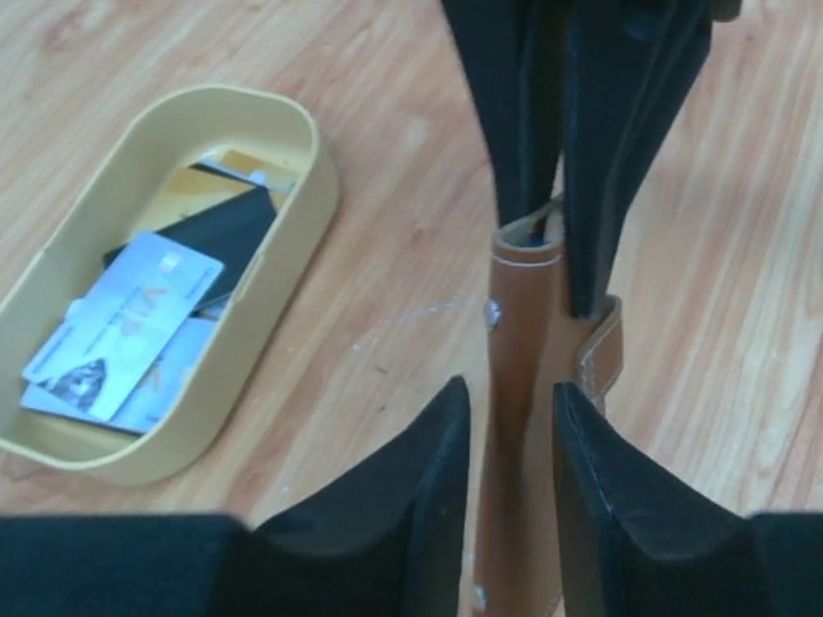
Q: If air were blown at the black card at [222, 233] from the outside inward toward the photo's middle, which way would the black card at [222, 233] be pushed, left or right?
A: Right
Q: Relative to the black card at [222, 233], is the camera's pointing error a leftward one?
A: No
